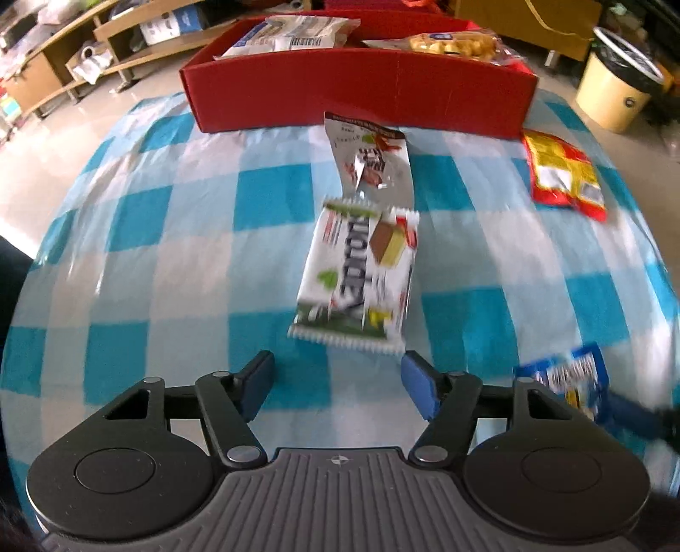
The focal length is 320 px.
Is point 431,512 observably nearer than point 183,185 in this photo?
Yes

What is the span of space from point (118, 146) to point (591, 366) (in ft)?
1.449

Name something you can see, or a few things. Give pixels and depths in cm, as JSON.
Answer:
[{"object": "red box", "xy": [361, 91], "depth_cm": 20.8}, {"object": "grey snack pouch", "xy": [374, 159], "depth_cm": 19.9}]

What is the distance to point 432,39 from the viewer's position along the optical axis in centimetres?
19.7

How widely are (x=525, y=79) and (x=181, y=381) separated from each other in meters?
0.318

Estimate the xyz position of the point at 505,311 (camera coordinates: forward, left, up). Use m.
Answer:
(0.172, -0.100, -0.014)

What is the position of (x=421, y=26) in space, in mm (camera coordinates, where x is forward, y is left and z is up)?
(273, -97, 311)

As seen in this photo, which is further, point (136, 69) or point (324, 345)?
point (136, 69)

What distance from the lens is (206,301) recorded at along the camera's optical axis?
0.586 feet

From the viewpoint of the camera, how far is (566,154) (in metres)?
0.200

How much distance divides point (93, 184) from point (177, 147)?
0.313ft

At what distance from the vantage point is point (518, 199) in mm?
205

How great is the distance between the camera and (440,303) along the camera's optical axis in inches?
6.89

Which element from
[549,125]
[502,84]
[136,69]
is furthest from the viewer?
[136,69]

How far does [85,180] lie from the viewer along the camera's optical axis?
228mm

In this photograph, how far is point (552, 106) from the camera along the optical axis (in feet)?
0.866

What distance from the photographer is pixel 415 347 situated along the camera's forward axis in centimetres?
16.6

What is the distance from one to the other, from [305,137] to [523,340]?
0.216 m
